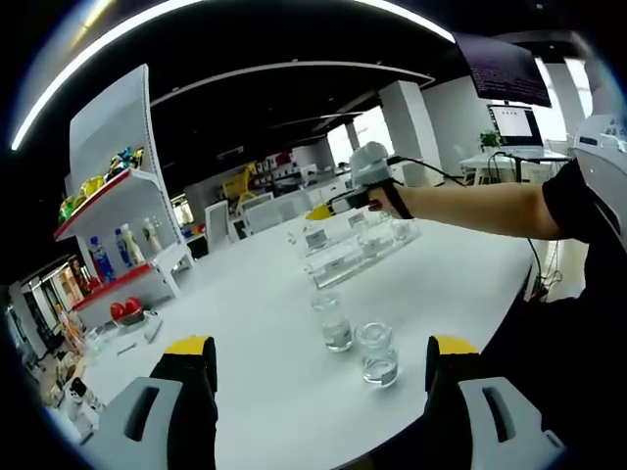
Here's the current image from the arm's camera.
The depth gap between the spot at <447, 204> and the farther spot at <383, 164> is 5 centimeters.
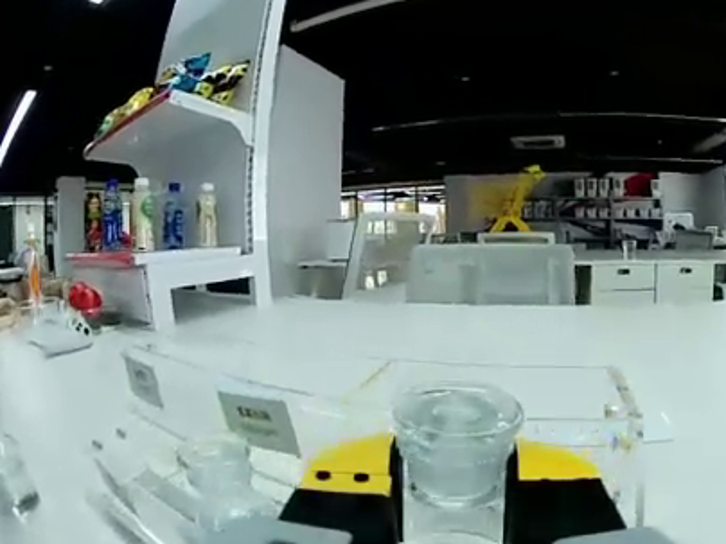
The depth gap between the spot at <615, 343> and the farther spot at <292, 148> is 251 centimeters.
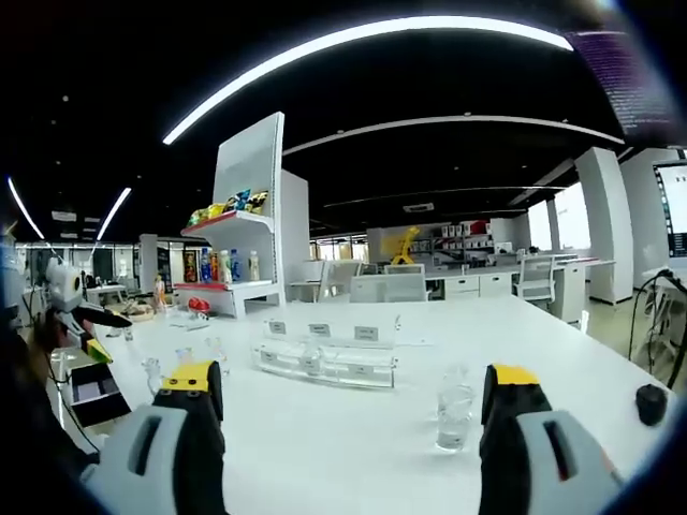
The depth gap between the spot at <235, 261> and the farther spot at <469, 215> is 401 centimeters.
